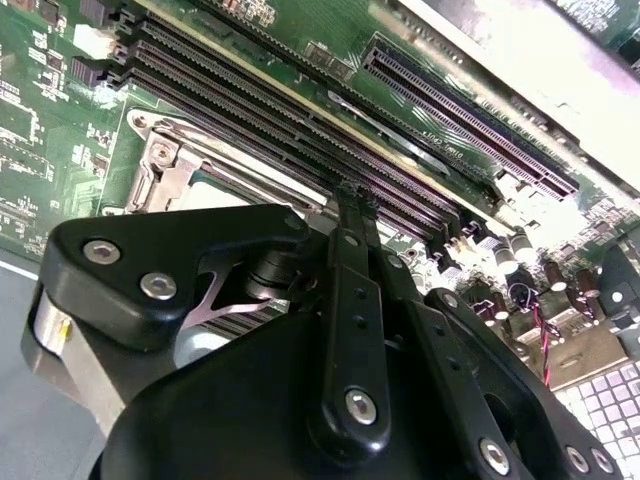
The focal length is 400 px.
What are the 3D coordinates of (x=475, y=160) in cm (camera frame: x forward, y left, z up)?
(14.7, -5.8, 2.9)

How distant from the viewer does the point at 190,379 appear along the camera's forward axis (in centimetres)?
6.2

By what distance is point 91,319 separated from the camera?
0.229 feet

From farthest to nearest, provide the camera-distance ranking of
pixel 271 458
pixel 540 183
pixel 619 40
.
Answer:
1. pixel 540 183
2. pixel 619 40
3. pixel 271 458

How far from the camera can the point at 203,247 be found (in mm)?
87

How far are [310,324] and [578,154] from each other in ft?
0.39

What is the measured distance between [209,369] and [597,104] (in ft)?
0.25

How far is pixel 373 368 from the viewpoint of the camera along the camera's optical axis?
71 millimetres

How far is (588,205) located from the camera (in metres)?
0.15

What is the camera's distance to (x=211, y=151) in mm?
152

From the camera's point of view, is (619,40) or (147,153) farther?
(147,153)

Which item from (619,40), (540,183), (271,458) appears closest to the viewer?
(271,458)

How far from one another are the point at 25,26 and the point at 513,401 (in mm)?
183

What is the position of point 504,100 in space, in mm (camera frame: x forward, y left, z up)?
(131, -62, 46)

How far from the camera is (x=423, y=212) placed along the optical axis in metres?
0.16

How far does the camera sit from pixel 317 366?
71 mm

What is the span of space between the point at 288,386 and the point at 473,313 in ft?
0.24

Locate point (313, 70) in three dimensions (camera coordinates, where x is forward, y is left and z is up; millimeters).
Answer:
(127, 2, 54)

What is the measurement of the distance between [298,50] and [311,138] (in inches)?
1.18

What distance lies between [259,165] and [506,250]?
0.364 ft

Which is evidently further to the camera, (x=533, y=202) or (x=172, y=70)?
(x=533, y=202)

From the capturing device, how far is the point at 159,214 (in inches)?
3.52

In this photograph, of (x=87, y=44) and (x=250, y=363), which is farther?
(x=87, y=44)
